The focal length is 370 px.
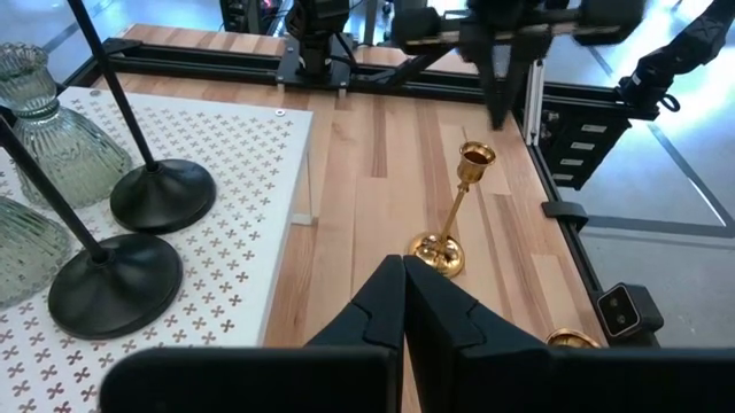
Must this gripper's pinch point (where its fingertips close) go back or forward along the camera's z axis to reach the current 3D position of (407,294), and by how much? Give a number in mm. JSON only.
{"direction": "back", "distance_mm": 24}

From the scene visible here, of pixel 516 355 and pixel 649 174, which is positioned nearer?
pixel 516 355

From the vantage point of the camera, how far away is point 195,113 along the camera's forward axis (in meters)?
0.367

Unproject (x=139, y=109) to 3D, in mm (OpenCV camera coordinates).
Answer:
(-221, -97, 353)

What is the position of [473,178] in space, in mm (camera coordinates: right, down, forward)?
(97, -30, 349)

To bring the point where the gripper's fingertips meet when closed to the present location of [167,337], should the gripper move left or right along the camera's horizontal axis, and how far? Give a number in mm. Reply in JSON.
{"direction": "left", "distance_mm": 131}

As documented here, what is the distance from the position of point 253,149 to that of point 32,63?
0.511 ft

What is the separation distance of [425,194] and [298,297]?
0.806 feet

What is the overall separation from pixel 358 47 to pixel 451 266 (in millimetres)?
604

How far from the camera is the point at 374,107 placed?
70.6 cm

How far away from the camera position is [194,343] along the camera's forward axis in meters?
0.219

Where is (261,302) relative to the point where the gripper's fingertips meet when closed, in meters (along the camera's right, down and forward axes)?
(-0.081, 0.041, 0.132)

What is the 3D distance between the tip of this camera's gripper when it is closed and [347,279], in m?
0.340

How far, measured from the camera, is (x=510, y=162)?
634 millimetres

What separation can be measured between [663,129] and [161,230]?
11.000ft

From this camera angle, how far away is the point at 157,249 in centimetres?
24.0

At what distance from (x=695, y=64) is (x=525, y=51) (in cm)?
53.9

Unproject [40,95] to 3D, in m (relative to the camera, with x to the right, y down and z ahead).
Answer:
(-0.214, -0.074, 0.239)

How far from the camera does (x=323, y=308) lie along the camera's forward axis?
1.355 ft

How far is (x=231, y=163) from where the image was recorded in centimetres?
32.9

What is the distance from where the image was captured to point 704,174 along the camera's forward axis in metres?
2.320

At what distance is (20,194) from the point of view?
0.281 m

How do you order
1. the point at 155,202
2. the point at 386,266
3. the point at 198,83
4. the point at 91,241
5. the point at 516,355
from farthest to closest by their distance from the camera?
1. the point at 198,83
2. the point at 155,202
3. the point at 91,241
4. the point at 386,266
5. the point at 516,355

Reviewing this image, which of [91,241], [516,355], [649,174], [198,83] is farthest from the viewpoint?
[649,174]

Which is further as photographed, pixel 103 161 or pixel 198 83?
pixel 198 83

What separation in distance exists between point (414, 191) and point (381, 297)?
48.8 cm
